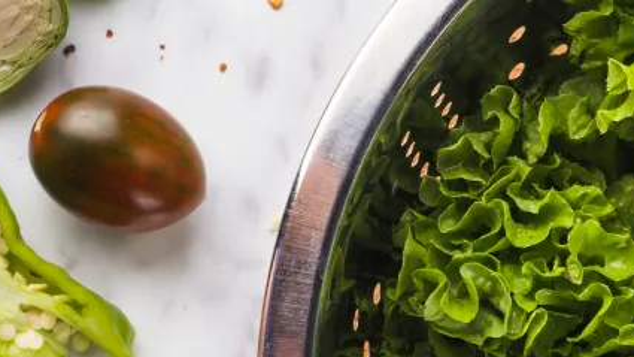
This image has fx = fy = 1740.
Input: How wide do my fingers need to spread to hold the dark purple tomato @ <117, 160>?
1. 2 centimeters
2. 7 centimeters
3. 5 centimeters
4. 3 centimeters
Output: 4
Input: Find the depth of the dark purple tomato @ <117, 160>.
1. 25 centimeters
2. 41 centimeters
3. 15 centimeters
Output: 2
